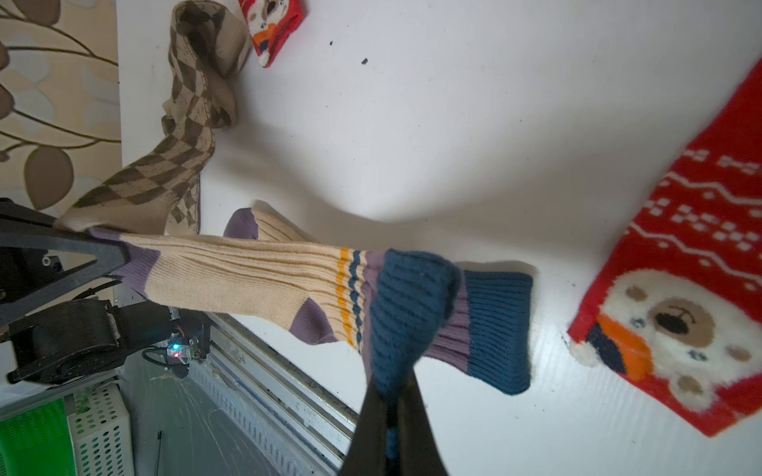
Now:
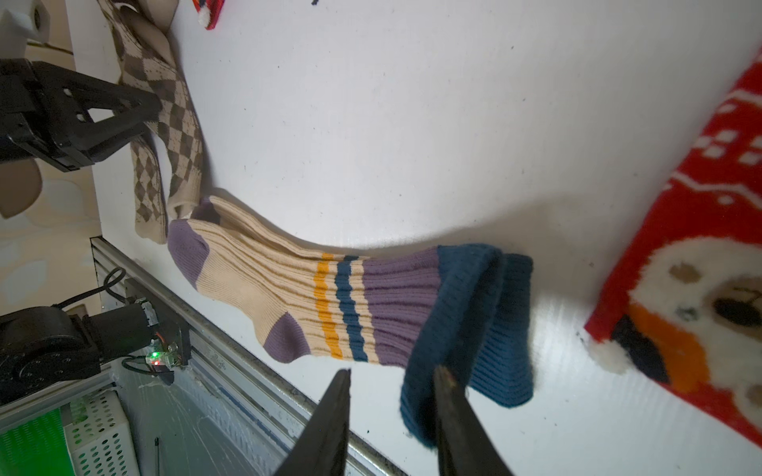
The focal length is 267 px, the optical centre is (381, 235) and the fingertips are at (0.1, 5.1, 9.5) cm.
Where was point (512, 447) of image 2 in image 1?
[508, 430]
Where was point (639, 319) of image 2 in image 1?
[605, 325]
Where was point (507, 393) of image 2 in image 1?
[510, 382]
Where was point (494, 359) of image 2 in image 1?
[501, 355]
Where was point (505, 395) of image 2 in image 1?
[509, 384]
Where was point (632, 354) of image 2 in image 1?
[600, 352]
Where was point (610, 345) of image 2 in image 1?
[585, 345]
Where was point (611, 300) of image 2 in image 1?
[587, 311]
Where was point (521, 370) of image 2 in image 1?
[522, 364]
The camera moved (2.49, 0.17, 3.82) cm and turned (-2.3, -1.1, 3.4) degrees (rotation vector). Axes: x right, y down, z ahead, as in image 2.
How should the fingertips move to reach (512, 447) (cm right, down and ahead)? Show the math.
Same point in image 1: (508, 430)
Lens distortion: small
With the camera's turn undone = (508, 430) rotated by (2.3, 1.1, -3.4) degrees = (522, 408)
Disparity in y = 408 - 447 = -39 px
Pixels from centre = 408 - 235 = 173 px
Depth = (focal length * move down - pixels from centre * move ahead) / disparity = (267 * 0.17 - 173 * 3.82) / (-39) = (45.39 - 660.86) / (-39) = -615.47 / (-39) = 15.8 cm
Right of the camera: about 7.8 cm
Down from the camera: about 11.7 cm
From the fingertips = (right, down, depth) - fingertips = (7.8, 11.7, 15.8) - (0.1, 5.1, 9.5) = (7.7, 6.6, 6.3) cm
Would the fingertips close on that exact spot? no
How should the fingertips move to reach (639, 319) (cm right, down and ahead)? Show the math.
Same point in image 1: (605, 325)
Lens distortion: small
With the camera's turn undone = (605, 325) rotated by (2.3, 1.1, -3.4) degrees = (616, 301)
Disparity in x = 616 - 639 = -23 px
Pixels from centre = 616 - 381 = 235 px
Depth = (focal length * move right - pixels from centre * move ahead) / disparity = (267 * 2.49 - 235 * 3.82) / (-23) = (664.83 - 897.7) / (-23) = -232.87 / (-23) = 10.1 cm
Right of the camera: about 9.8 cm
Down from the camera: about 3.0 cm
From the fingertips = (right, down, depth) - fingertips = (9.8, 3.0, 10.1) - (0.1, 5.1, 9.5) = (9.7, -2.1, 0.6) cm
Would the fingertips close on that exact spot? no
